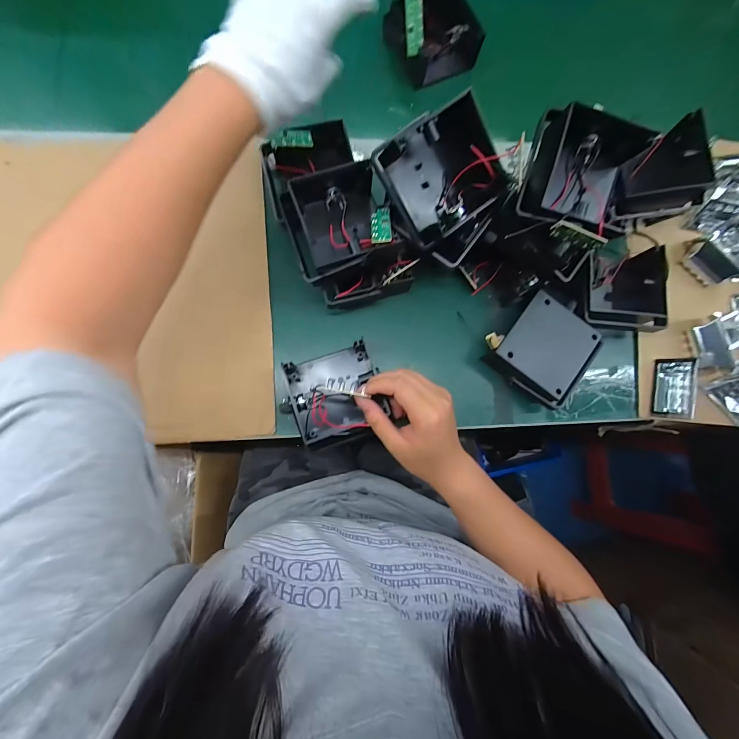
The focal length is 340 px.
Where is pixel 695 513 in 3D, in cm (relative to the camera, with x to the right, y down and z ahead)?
(78.7, 34.8, 81.0)

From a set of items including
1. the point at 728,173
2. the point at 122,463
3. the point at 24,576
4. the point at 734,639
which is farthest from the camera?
the point at 734,639

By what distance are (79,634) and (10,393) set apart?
0.422 ft

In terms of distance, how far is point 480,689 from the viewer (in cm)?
19.4

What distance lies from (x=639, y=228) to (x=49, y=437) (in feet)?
1.902

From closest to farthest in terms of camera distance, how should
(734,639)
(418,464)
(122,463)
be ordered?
1. (122,463)
2. (418,464)
3. (734,639)

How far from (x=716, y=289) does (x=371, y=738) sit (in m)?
0.541

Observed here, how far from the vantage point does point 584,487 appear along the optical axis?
3.189 ft

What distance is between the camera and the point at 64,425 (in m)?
0.186

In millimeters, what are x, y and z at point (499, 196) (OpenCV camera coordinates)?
(115, -153, 299)

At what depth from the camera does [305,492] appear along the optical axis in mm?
483

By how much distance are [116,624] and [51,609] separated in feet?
0.093

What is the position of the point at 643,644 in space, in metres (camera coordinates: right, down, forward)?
(0.629, 0.630, 0.771)

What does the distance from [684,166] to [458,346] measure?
286mm

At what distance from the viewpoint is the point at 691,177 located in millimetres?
337

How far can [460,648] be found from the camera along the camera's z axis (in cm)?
21.1

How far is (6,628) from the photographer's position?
0.456 feet

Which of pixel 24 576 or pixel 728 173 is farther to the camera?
pixel 728 173

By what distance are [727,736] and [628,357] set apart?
0.821m

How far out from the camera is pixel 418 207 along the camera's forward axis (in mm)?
317

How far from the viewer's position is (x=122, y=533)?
0.189 meters

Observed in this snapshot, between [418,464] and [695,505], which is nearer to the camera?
[418,464]

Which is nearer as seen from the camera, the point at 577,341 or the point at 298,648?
the point at 298,648
